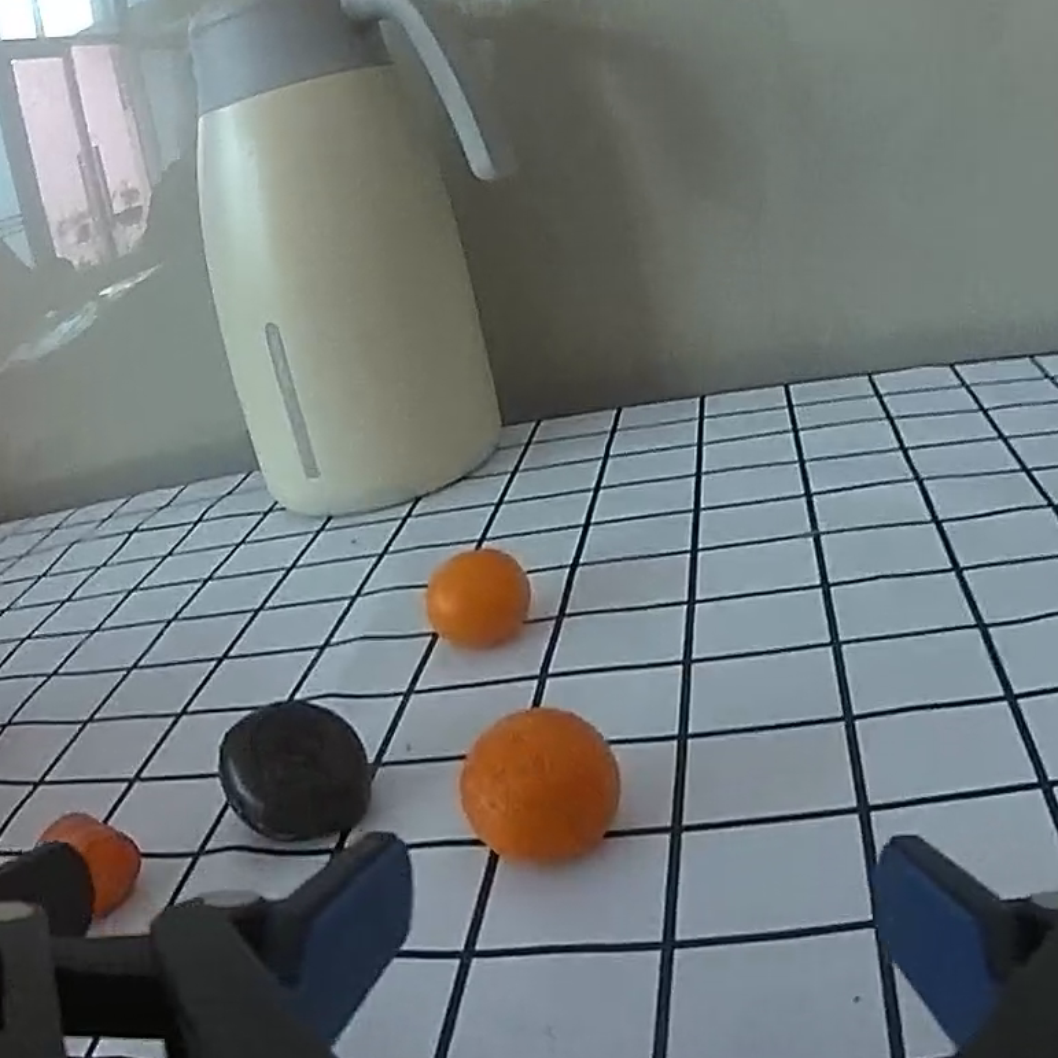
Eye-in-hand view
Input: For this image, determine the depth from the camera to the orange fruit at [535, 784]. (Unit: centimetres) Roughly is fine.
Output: 24 centimetres
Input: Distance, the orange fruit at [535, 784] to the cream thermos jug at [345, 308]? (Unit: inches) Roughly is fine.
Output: 12 inches
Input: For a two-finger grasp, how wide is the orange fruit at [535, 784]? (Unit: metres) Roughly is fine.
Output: 0.04 metres
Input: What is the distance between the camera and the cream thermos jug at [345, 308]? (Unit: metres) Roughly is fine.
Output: 0.46 metres
